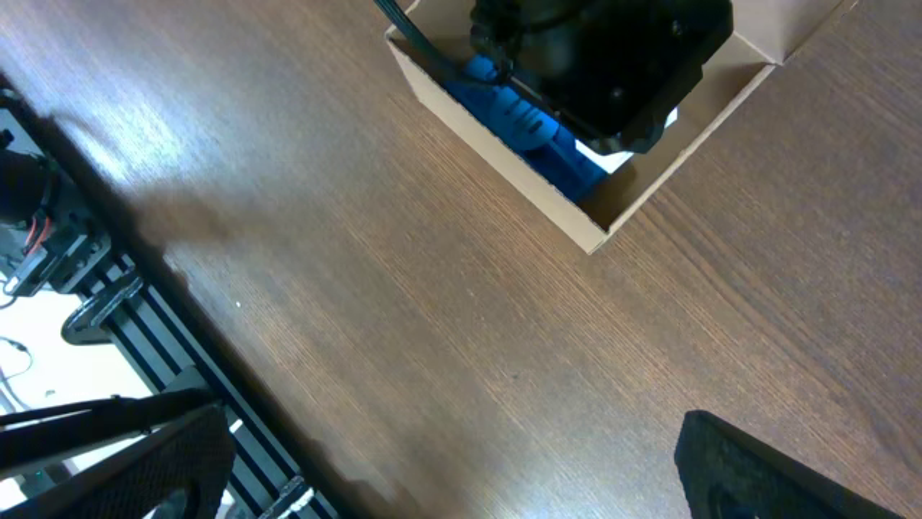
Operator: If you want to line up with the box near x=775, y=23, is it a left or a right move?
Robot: right
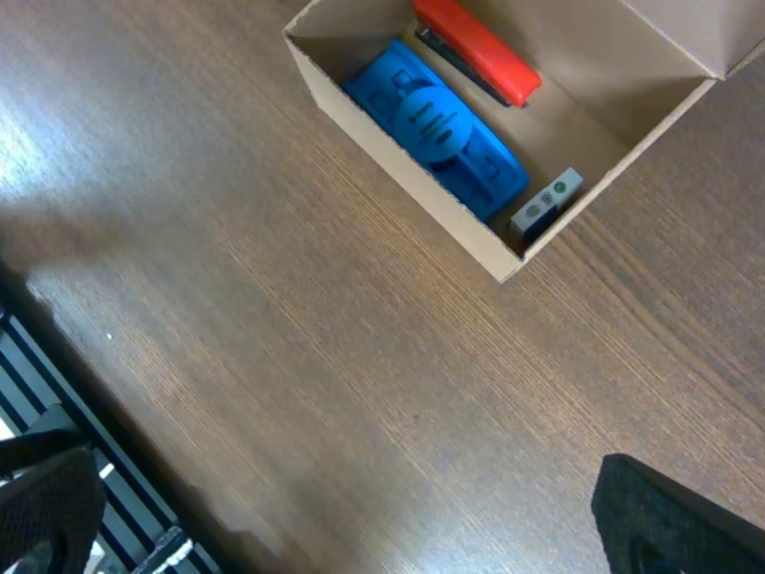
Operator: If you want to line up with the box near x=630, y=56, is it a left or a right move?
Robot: right
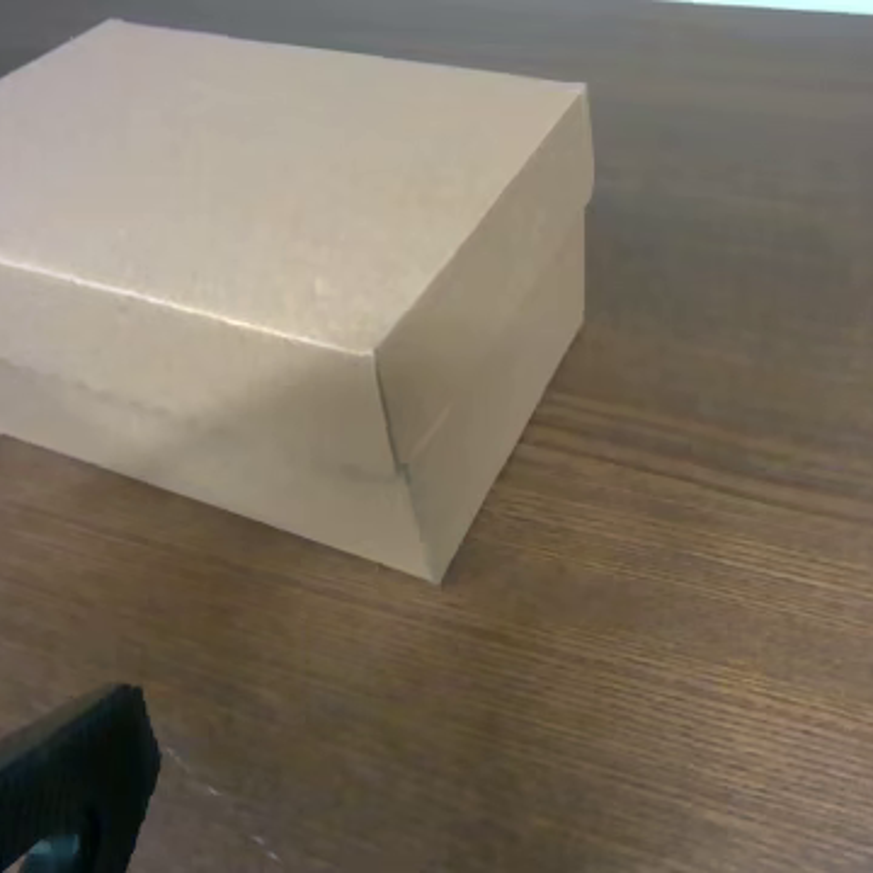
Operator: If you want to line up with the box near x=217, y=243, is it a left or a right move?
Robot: left
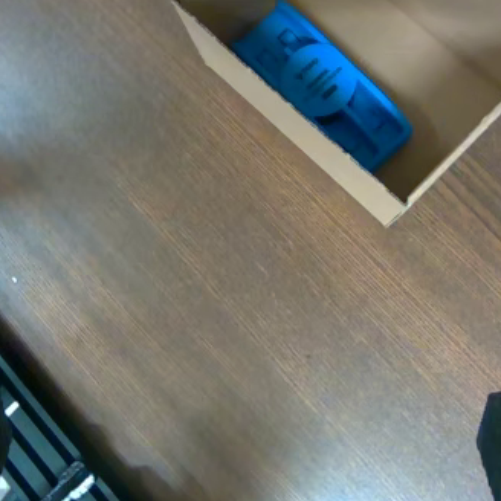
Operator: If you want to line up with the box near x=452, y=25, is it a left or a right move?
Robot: right
